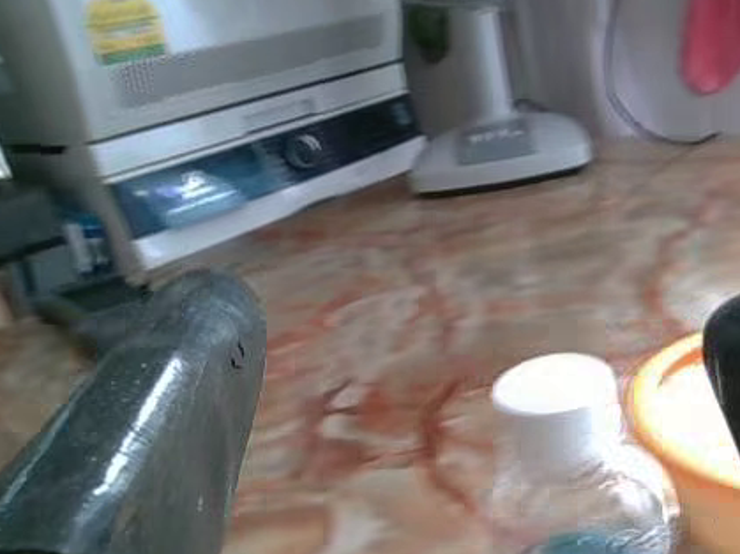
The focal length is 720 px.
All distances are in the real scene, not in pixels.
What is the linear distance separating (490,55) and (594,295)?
20.68 inches

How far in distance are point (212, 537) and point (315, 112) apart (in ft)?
3.623

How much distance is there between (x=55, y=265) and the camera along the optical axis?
1032 mm

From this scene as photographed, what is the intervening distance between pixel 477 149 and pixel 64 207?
23.13 inches

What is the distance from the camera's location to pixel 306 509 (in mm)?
377

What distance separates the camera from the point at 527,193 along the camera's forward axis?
83.9 centimetres

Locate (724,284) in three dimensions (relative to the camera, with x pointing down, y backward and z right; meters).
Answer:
(0.005, -0.498, 0.259)

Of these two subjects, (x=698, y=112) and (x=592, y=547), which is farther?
(x=698, y=112)

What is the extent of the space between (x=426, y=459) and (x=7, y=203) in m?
0.807

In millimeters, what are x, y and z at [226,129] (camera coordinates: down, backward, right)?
(-211, -1058, -200)

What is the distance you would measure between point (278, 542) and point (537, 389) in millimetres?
224

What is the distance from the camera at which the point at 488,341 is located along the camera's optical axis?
501mm

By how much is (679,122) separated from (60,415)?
1.053 meters

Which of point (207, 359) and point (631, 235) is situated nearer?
point (207, 359)

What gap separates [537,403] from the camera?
0.565ft

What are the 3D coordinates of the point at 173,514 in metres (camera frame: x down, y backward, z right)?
(0.022, -0.070, -0.018)

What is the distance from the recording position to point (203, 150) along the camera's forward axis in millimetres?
1038

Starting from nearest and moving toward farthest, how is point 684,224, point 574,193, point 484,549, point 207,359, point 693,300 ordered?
point 207,359
point 484,549
point 693,300
point 684,224
point 574,193

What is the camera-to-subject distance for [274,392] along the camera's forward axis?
0.506 m

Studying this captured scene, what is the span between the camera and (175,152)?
3.332 ft

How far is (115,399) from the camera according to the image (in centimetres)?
7.1

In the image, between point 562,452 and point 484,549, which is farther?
point 484,549

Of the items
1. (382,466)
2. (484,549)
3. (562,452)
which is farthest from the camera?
(382,466)
